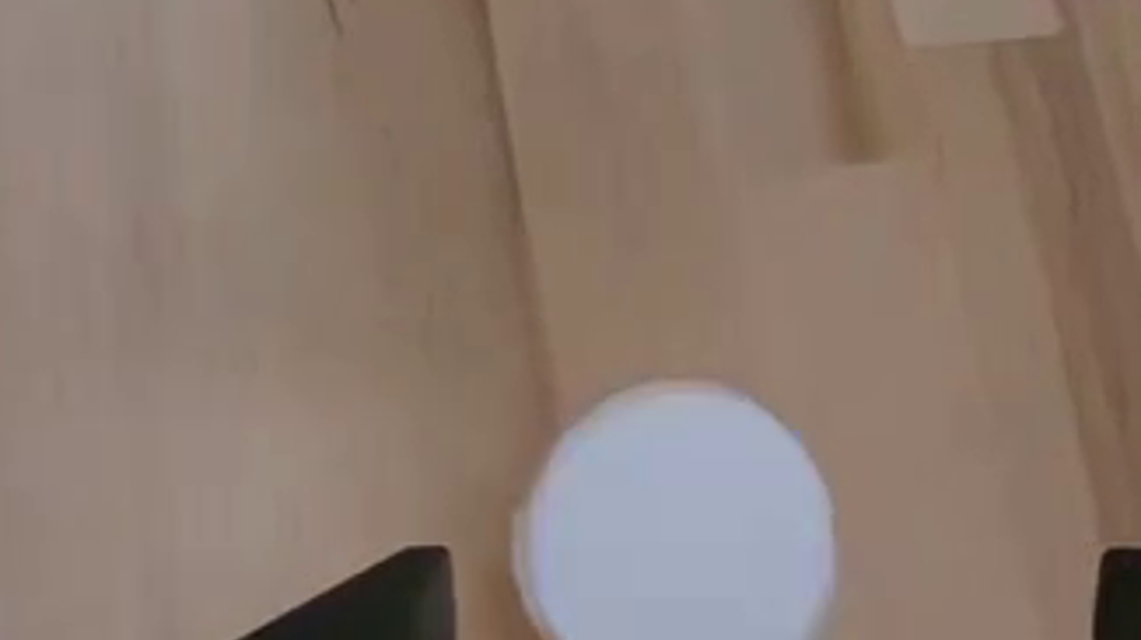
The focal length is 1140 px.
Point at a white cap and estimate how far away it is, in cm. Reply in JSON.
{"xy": [677, 540], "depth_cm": 16.1}
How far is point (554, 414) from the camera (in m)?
0.23
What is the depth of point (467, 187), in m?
0.23
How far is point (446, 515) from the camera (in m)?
0.22
